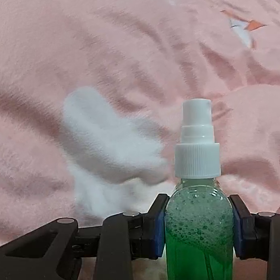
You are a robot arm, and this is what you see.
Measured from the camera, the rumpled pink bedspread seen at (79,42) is 7.1 inches away.
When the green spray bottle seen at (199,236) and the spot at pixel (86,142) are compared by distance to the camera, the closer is the green spray bottle seen at (199,236).
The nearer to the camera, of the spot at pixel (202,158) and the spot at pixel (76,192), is the spot at pixel (202,158).
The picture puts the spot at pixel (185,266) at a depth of 4.9 inches.
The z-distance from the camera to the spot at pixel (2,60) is 5.2 inches.
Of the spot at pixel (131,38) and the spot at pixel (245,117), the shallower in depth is the spot at pixel (131,38).
